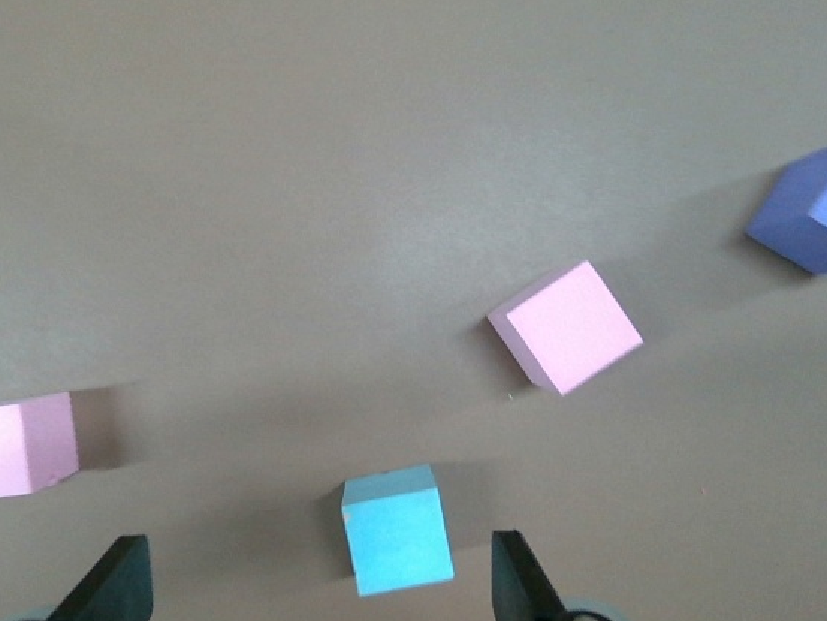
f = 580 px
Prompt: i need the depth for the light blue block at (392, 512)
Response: It's about 362 mm away.

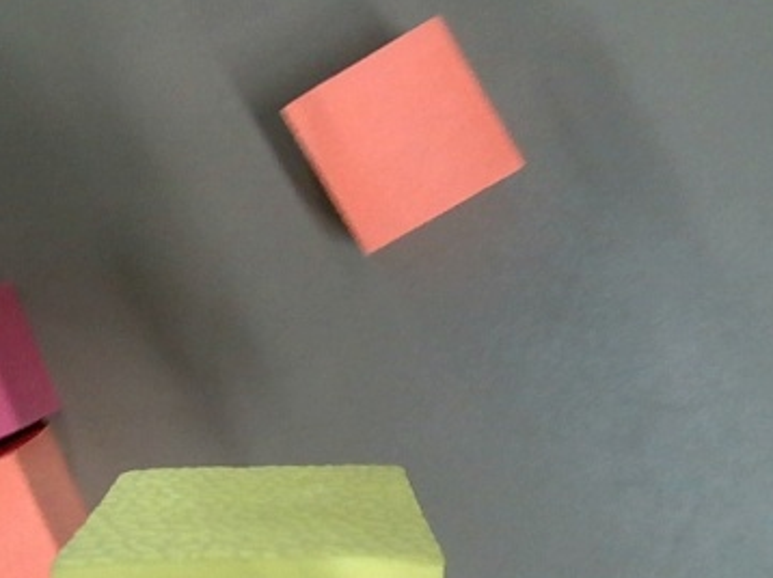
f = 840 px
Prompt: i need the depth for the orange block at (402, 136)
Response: It's about 288 mm away.

